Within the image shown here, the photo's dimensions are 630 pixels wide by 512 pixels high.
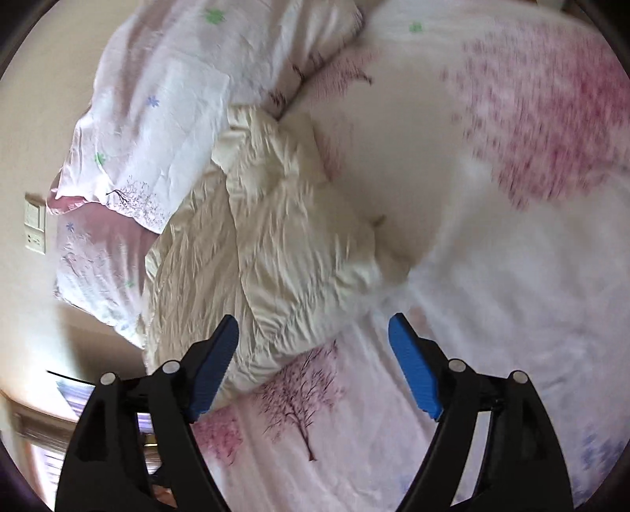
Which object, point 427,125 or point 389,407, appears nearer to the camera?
point 389,407

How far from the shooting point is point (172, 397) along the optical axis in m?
0.056

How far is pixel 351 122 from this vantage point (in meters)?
0.206

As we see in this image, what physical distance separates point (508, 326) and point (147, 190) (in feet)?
1.465

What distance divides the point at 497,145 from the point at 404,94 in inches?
3.99

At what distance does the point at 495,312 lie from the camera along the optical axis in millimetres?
91

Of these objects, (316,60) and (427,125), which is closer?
(427,125)

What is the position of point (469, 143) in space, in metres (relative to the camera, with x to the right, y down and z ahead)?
(0.099, -0.071, 0.117)

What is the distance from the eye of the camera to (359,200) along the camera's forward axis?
0.174m

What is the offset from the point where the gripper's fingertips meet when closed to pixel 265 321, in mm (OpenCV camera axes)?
(-30, 3, 14)

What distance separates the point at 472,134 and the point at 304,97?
0.260m

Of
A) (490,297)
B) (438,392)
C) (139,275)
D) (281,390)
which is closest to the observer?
(438,392)

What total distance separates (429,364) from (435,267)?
63mm

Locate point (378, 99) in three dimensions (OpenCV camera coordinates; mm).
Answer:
(62, -147, 187)

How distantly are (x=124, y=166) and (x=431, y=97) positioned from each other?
0.402 meters

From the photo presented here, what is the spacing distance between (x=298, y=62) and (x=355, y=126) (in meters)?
0.167

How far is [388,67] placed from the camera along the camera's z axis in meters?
0.188

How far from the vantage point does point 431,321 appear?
0.384 ft

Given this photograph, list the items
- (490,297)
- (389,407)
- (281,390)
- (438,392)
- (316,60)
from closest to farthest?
(438,392), (490,297), (389,407), (281,390), (316,60)

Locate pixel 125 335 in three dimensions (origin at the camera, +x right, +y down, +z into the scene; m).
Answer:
(-0.536, 0.227, 0.514)

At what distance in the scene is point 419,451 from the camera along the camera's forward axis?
0.324 ft

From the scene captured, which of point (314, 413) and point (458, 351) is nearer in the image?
point (458, 351)

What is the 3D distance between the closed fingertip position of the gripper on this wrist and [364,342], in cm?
4.1

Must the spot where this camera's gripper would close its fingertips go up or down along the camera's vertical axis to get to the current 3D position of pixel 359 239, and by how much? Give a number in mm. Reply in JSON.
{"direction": "up", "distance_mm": 45}

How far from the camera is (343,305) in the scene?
126 mm

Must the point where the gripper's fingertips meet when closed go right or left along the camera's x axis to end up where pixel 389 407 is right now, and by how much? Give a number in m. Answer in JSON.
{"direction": "right", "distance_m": 0.045}

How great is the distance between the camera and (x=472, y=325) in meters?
0.099
